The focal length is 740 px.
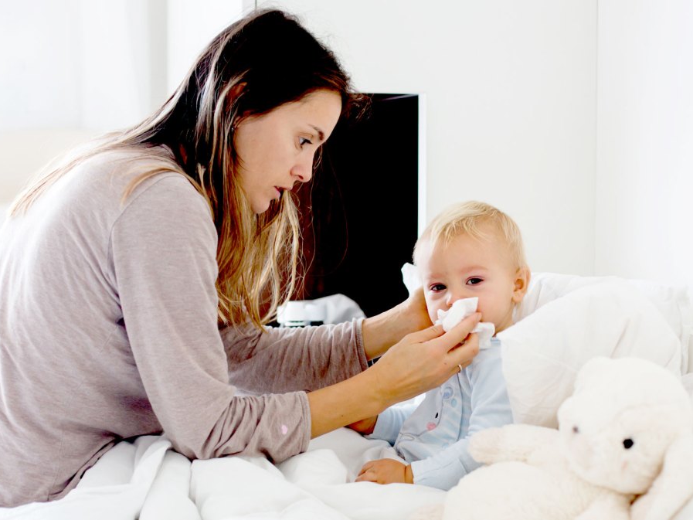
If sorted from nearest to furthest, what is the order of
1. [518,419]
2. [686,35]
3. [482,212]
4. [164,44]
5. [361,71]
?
[518,419] → [482,212] → [686,35] → [361,71] → [164,44]

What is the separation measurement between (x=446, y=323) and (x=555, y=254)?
1286 millimetres

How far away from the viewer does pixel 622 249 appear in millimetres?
2024

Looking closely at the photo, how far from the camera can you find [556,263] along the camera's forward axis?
92.0 inches

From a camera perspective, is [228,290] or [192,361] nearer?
[192,361]

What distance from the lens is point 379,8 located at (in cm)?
227

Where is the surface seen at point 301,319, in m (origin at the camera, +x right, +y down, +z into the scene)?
(-0.14, 0.18, 2.25)

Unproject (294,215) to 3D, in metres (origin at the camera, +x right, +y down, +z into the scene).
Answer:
(-0.10, -0.08, 1.38)

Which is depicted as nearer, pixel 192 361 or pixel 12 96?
pixel 192 361

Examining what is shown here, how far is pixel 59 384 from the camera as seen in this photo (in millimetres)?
1002

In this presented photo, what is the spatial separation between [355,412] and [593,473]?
42cm

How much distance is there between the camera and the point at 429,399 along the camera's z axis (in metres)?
1.29

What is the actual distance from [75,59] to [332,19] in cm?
105

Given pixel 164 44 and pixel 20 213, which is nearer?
pixel 20 213

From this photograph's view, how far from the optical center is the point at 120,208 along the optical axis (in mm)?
960

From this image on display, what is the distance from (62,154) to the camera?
1.21 meters

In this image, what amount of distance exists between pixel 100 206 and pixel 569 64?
5.79ft

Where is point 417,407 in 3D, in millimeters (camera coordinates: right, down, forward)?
(127, 263, 1307)

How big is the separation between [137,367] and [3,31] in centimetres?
203

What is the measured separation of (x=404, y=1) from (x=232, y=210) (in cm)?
138

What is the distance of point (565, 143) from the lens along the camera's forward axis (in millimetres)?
2315

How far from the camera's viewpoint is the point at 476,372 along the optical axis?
1179mm

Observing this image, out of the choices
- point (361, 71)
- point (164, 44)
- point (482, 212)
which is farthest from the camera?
point (164, 44)
